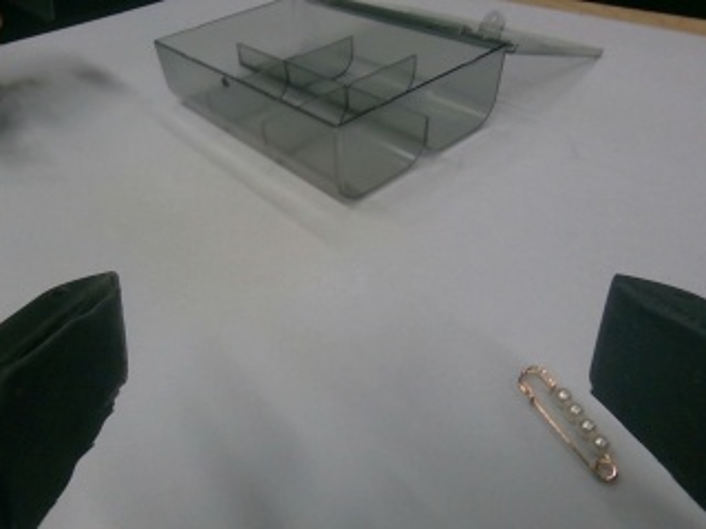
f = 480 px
Query: distance from camera to the pin at 572,422?
Result: 156 mm
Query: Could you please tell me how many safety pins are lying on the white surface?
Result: There is one safety pin on the white surface.
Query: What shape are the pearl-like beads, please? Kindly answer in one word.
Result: Round
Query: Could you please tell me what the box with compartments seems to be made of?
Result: It seems to be made of translucent grey plastic.
